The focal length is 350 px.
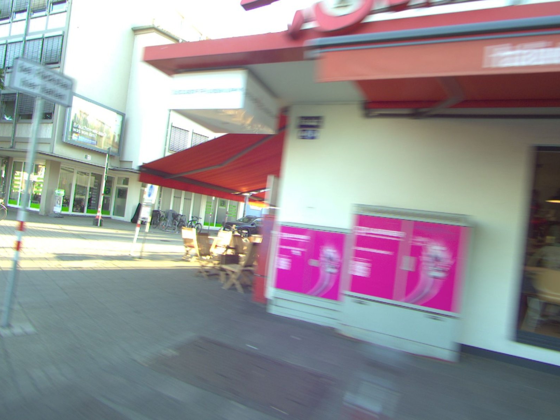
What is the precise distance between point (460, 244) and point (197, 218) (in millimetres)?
19639

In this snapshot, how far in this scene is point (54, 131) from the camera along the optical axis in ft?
62.9

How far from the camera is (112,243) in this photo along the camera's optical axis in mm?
12540

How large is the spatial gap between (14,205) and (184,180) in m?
17.8

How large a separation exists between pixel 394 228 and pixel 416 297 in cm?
86

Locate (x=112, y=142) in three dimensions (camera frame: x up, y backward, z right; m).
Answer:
(4.20, -22.20, -10.81)

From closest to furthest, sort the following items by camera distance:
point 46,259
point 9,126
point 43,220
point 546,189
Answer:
1. point 46,259
2. point 546,189
3. point 43,220
4. point 9,126

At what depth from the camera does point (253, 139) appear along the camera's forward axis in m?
6.91

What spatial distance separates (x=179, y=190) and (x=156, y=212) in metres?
15.5

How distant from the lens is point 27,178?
840 inches

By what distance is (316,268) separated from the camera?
5.00 metres

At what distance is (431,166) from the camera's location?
489 cm

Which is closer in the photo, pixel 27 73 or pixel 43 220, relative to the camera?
pixel 27 73

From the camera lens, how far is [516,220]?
14.6ft

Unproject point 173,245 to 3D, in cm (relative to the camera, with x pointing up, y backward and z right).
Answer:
(-149, -1468, -460)

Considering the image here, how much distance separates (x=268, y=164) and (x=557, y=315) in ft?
20.0

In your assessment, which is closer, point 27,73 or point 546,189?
point 27,73

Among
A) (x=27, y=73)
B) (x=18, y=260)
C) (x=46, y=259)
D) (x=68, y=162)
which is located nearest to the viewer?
(x=27, y=73)

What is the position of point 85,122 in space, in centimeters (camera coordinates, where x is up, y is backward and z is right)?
(497, -2026, -1150)

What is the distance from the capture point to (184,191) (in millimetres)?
8692

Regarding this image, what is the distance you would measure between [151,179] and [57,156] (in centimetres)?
1322

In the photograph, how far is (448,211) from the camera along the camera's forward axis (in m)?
4.77

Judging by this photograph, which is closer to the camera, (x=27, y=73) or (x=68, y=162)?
(x=27, y=73)
